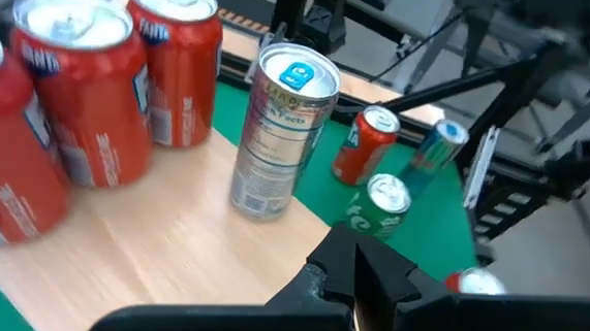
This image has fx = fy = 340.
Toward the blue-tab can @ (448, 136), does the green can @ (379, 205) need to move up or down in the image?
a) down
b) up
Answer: b) up
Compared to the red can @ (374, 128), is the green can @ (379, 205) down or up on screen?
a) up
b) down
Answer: b) down
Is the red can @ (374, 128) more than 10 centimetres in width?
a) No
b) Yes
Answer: a) No
